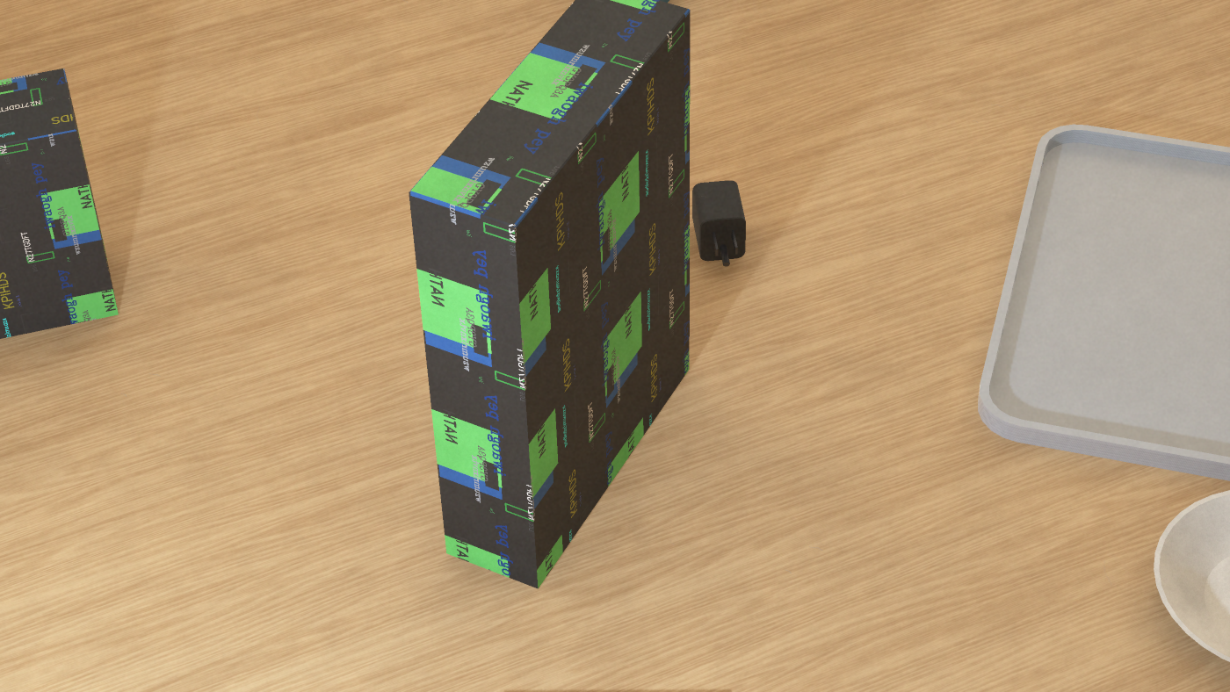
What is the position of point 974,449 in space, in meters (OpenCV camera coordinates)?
(0.219, 0.063, 1.480)

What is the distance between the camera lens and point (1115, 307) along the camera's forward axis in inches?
61.51

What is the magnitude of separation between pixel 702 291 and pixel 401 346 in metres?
0.199

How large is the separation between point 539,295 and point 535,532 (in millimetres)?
168

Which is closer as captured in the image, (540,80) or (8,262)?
(540,80)

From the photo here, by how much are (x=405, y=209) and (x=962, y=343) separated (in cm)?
38.9

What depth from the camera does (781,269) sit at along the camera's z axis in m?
1.599

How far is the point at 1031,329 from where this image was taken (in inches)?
61.00

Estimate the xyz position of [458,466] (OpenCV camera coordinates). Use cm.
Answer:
(-8.8, 6.8, 136.6)

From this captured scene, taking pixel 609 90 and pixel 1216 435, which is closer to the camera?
pixel 609 90

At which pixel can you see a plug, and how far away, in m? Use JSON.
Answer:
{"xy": [719, 220], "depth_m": 1.582}

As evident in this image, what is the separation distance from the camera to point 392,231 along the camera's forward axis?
1.634 meters

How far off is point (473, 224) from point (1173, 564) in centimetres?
46.3

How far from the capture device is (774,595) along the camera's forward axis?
1.401 m

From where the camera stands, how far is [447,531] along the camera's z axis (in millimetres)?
1413

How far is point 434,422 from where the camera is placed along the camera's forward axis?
134.9 centimetres

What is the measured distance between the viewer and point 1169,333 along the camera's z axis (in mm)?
1545
